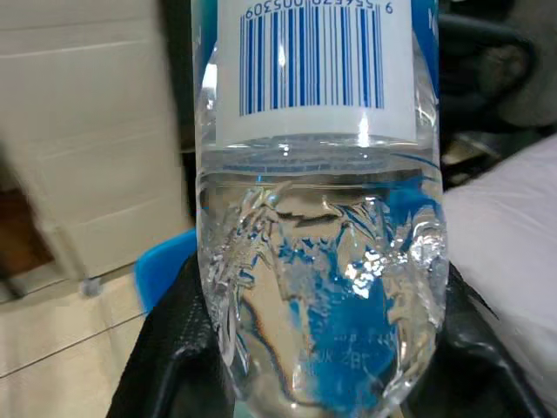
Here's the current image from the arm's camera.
[request] I want to know how far the surface at <67, 343> is from the surface at <504, 192>.
[reply] 92.4 cm
[request] Tell me: the surface at <289, 32> or the surface at <521, 98>, which is nearer the camera?
[reply] The surface at <289, 32>
[request] I need to know which is nearer the camera, the surface at <504, 192> or the surface at <130, 190>.
[reply] The surface at <504, 192>
[request] distance camera the surface at <265, 25>
[reply] 6.2 cm
[request] Depth estimate for the surface at <67, 343>, please.
[reply] 81.1 cm
